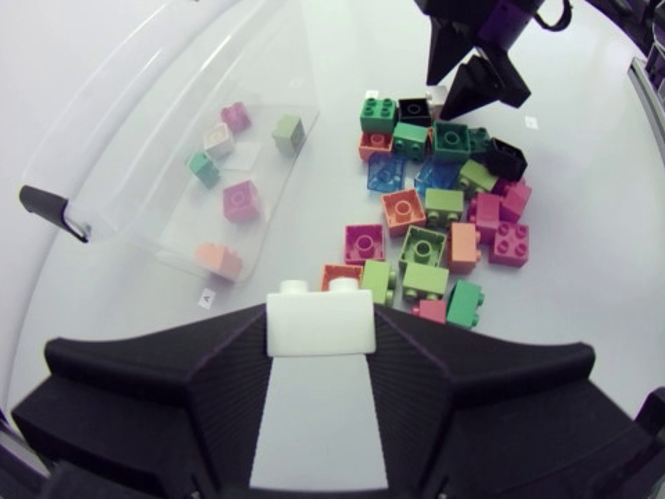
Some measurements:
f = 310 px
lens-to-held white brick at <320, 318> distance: 94 millimetres
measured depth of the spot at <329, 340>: 93 millimetres
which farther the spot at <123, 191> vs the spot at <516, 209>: the spot at <516, 209>
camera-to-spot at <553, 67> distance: 313 millimetres
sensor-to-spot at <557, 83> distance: 300 millimetres
